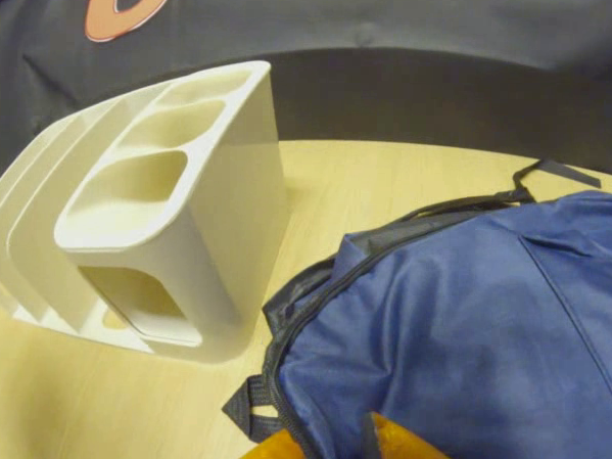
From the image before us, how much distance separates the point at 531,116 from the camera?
0.428 meters

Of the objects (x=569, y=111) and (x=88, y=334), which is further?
(x=569, y=111)

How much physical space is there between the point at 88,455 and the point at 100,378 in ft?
0.286

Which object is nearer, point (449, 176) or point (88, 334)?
point (88, 334)

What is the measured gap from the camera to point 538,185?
0.418m

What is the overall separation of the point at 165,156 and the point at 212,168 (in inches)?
2.83

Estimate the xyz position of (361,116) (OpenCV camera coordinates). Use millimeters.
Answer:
(87, -224, 545)

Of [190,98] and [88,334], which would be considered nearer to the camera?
[88,334]

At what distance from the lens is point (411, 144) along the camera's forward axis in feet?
1.823

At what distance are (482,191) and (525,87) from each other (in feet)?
0.714

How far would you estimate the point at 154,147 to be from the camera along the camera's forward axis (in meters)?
0.276

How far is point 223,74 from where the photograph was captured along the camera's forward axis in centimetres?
32.2

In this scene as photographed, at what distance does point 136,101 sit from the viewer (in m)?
0.360

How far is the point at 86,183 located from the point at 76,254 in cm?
7.0

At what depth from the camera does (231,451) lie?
182 millimetres

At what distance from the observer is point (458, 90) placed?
44.8 centimetres

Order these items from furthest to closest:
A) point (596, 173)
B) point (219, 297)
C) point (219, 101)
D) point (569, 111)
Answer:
1. point (596, 173)
2. point (569, 111)
3. point (219, 101)
4. point (219, 297)

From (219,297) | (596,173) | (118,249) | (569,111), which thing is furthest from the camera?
(596,173)

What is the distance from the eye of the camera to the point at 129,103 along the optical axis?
359mm

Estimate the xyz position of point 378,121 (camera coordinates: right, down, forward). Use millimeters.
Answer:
(116, -215, 542)

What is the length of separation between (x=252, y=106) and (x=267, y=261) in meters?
0.162

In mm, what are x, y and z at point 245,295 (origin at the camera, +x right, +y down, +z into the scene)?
(-49, 58, 264)

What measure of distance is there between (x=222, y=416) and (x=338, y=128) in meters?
0.529
